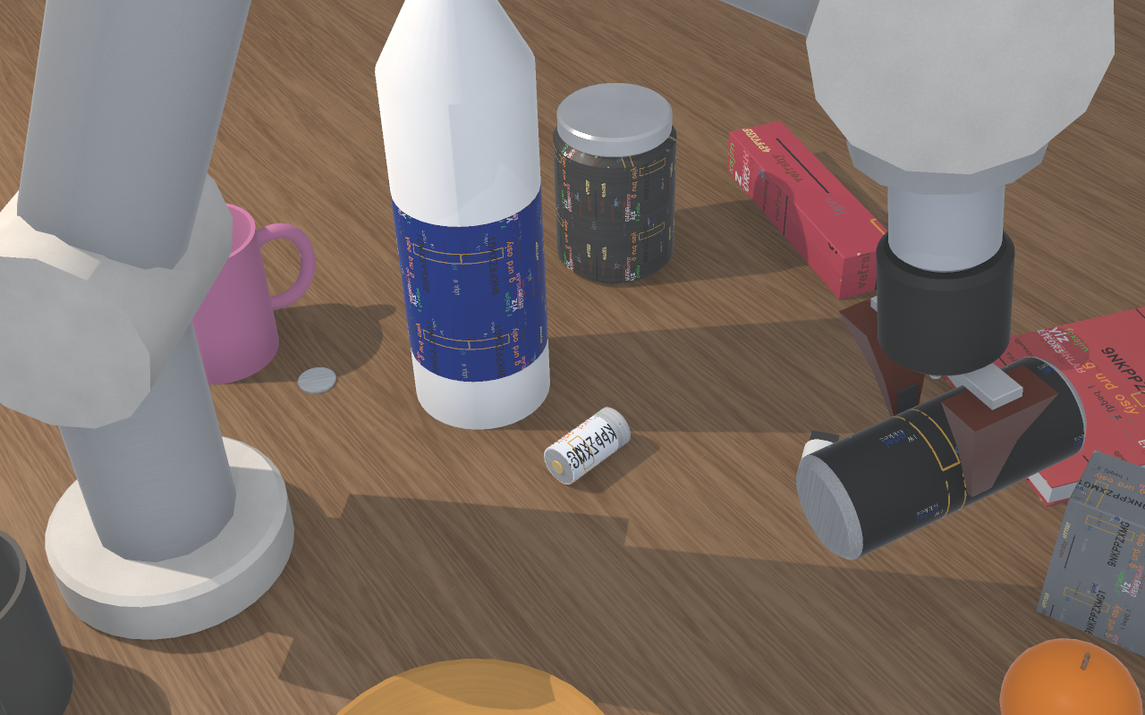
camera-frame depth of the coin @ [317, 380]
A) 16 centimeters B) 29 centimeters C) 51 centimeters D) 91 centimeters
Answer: D) 91 centimeters
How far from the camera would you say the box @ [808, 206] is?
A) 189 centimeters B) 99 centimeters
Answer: B) 99 centimeters
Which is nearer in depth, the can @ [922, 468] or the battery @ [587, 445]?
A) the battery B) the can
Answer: B) the can
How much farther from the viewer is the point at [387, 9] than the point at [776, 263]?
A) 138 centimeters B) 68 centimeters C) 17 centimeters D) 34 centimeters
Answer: D) 34 centimeters
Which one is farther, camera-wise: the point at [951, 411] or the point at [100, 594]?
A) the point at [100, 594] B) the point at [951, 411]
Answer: A) the point at [100, 594]
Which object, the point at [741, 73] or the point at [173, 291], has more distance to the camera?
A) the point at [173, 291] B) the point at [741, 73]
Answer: B) the point at [741, 73]
